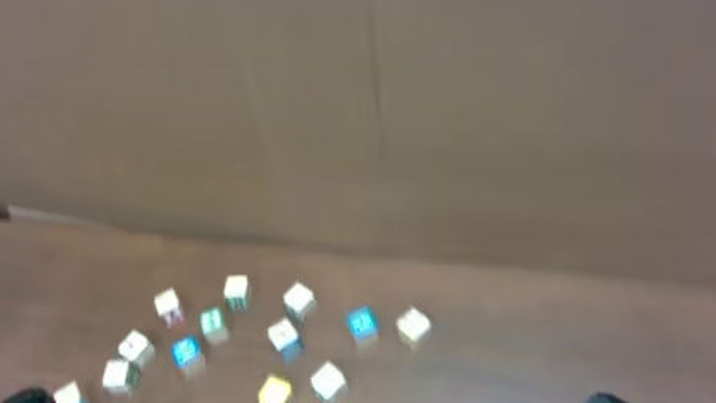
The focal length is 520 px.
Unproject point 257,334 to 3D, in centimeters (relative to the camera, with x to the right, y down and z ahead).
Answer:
(-13.6, 18.1, 69.2)

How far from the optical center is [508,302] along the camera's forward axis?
2.224 ft

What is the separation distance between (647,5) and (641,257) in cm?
32.9

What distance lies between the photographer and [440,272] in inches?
28.58

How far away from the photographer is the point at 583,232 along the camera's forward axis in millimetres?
646

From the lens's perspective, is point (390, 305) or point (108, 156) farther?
point (108, 156)

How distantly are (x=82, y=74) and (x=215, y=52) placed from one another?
0.680 feet

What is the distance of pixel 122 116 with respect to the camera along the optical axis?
2.262 ft

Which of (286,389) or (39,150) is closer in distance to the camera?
(286,389)

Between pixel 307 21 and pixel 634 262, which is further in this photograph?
pixel 634 262

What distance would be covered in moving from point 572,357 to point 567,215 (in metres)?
0.17

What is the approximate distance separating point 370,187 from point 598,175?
26.3 cm

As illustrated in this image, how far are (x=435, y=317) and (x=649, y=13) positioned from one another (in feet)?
1.33

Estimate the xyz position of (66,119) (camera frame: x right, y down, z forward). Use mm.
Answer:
(-414, -116, 721)

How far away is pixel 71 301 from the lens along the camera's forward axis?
2.543 feet

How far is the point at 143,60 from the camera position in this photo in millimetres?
608

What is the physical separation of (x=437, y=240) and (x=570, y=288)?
0.18 meters

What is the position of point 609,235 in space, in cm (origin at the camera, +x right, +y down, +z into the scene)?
(30.2, 4.1, 64.1)

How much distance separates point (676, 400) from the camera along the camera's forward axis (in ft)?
1.86

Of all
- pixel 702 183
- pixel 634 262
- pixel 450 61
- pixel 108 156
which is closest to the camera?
pixel 450 61

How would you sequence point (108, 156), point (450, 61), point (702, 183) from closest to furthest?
point (450, 61)
point (702, 183)
point (108, 156)

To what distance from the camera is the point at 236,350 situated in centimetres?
67.7

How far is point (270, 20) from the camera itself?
53.2cm
